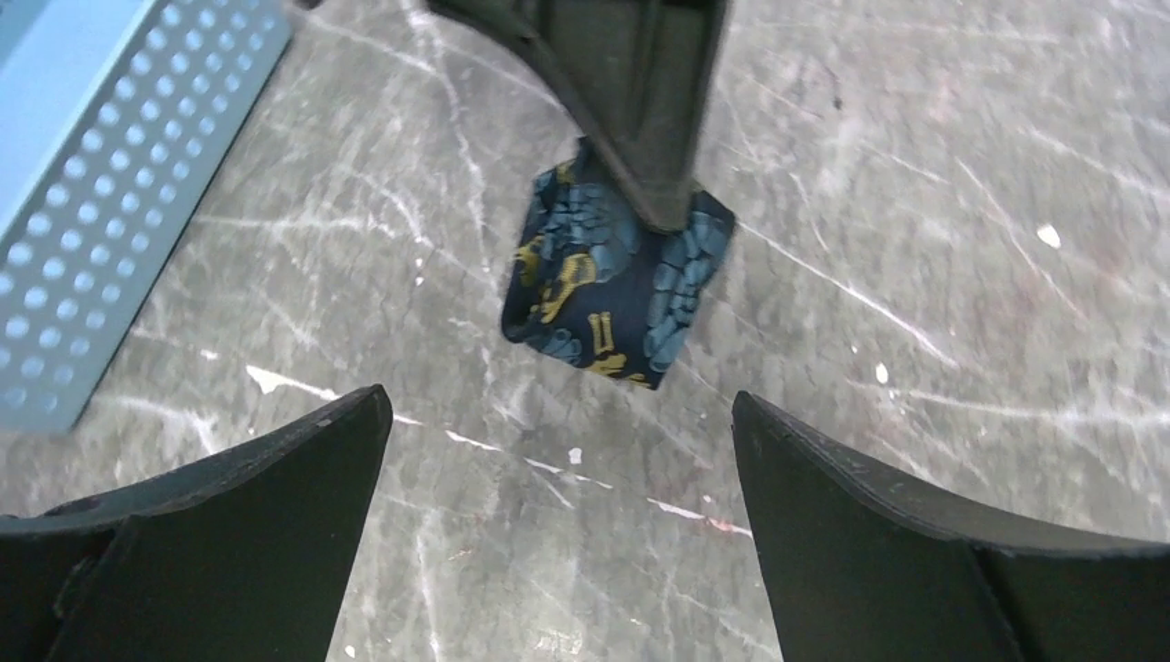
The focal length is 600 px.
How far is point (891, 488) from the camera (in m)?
0.087
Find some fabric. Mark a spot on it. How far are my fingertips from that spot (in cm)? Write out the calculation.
Where the fingertips would meet: pixel (559, 404), depth ≈ 14.9 cm
Fabric: pixel (611, 279), depth ≈ 20.9 cm
Ahead = object depth - fingertip depth = 20.9 - 14.9 = 6.0 cm
Right of the fingertips ≈ 1.6 cm
Down from the fingertips ≈ -3.7 cm
Total distance = sqrt(ahead^2 + right^2 + down^2) = sqrt(6.0^2 + 1.6^2 + (-3.7)^2) = 7.2 cm
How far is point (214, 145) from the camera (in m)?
0.336
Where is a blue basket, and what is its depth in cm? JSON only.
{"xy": [131, 75], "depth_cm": 28.1}
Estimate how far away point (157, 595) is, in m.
0.069
